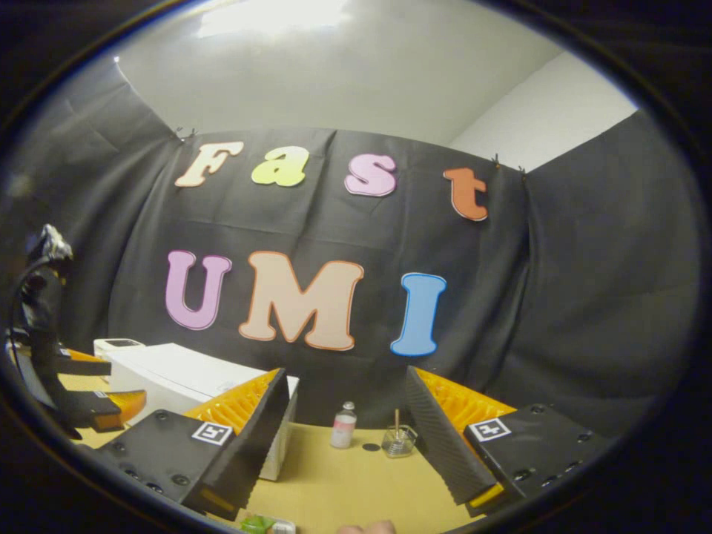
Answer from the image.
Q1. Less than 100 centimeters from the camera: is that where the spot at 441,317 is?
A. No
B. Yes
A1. B

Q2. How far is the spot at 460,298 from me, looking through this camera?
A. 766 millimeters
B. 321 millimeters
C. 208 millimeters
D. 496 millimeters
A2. A

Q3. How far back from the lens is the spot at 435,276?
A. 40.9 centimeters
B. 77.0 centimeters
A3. B

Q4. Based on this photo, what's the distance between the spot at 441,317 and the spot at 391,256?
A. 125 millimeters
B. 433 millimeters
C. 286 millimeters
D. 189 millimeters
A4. C

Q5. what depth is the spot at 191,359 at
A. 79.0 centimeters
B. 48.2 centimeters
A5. B

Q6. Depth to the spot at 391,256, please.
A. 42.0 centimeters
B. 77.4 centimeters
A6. B

